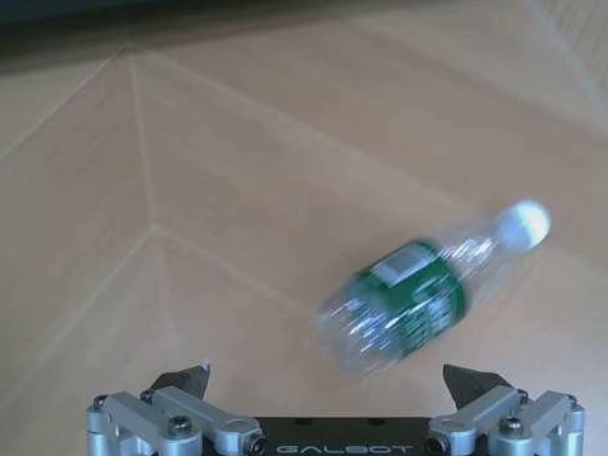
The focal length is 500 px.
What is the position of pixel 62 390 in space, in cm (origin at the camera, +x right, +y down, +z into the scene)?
(-15.4, 10.4, 30.7)

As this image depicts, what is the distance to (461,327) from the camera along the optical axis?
1.112ft

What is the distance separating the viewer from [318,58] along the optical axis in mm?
462

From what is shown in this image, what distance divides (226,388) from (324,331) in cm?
7.5

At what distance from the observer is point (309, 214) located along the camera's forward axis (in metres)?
0.379

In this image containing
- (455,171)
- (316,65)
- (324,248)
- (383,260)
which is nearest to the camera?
(383,260)

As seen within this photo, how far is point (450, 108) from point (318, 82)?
117mm

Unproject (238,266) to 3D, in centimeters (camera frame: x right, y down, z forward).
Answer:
(-4.7, 2.8, 35.6)

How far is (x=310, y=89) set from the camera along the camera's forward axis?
1.452 feet

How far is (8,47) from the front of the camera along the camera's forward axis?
0.453m

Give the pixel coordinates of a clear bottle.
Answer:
(423,297)

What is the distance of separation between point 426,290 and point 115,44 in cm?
36.0

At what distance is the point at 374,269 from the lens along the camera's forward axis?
0.990 ft

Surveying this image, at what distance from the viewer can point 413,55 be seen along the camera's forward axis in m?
0.468

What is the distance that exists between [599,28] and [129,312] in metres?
0.509

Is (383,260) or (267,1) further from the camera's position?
(267,1)

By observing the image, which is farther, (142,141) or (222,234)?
(142,141)

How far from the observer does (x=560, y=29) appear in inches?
19.43
